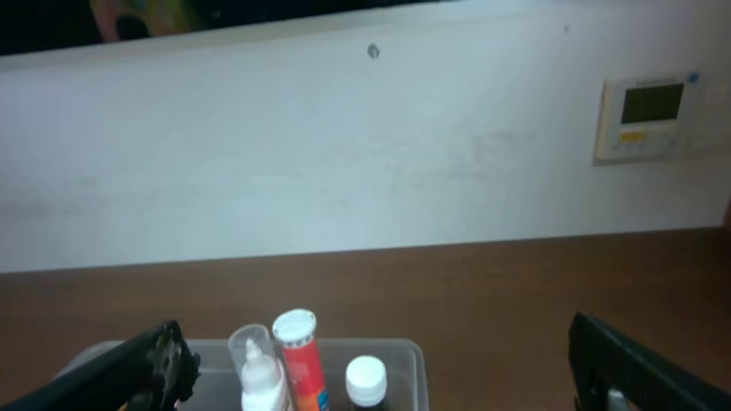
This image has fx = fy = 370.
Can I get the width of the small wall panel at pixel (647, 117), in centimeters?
13.3 cm
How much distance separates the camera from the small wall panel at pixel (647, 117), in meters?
0.552 m
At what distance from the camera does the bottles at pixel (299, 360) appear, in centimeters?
28.4 cm
